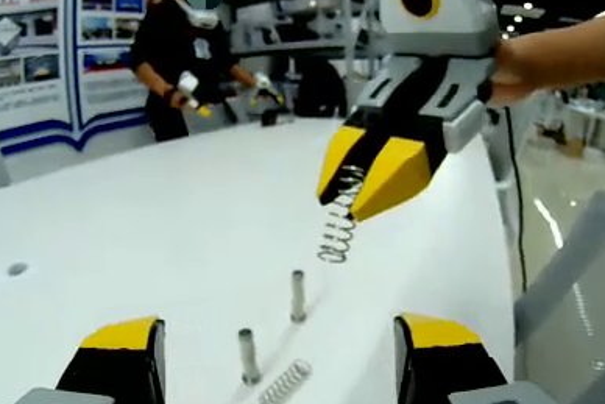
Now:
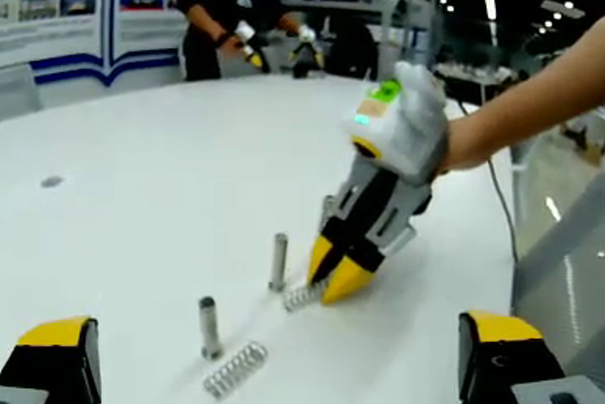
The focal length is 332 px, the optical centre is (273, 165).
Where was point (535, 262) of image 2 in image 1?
[544, 295]
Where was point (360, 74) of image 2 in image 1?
[329, 112]
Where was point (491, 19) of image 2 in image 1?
hidden
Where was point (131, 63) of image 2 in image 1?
[101, 125]
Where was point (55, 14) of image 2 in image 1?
[20, 81]
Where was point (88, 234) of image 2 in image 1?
[53, 329]
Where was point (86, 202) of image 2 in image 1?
[51, 291]
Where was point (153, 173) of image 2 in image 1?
[118, 253]
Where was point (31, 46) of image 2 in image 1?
out of view
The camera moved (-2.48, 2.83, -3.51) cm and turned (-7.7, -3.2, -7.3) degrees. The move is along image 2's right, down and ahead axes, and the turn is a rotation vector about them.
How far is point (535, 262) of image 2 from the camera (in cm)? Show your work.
Same point in image 1: (544, 295)
Lens distortion: too large to triangulate
Estimated depth ≈ 28.3 cm
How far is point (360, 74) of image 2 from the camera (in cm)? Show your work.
Same point in image 1: (329, 112)
Lens distortion: small
With the camera's turn undone = (329, 112) rotated by (7.7, 3.2, 7.3) degrees = (360, 73)
Disparity in y = 73 − 74 = -1 px, too small to triangulate
Estimated depth ≈ 214.1 cm
